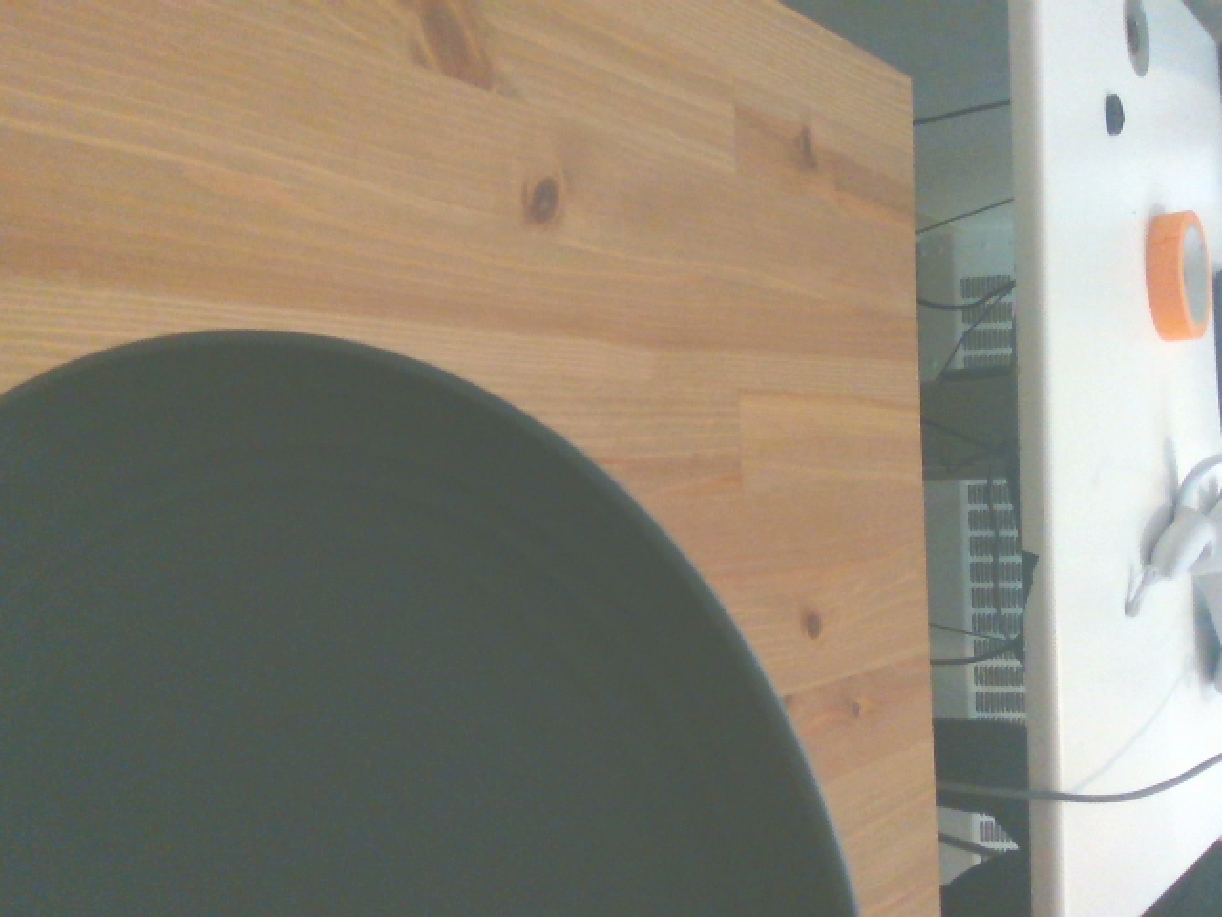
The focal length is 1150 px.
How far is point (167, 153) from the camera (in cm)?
30.0
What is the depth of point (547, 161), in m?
0.413
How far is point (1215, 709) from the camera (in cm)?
106.2
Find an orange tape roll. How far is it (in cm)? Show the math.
Location: (1179, 274)
Edges: (1170, 212), (1186, 341)
Span in pixels = √((1186 - 1170)² + (341 - 212)²) = 130 px
Physical span ≈ 10.7 cm
Depth = focal length · physical span / span in pixels = 1150 · 10.7 / 130 = 94.7 cm
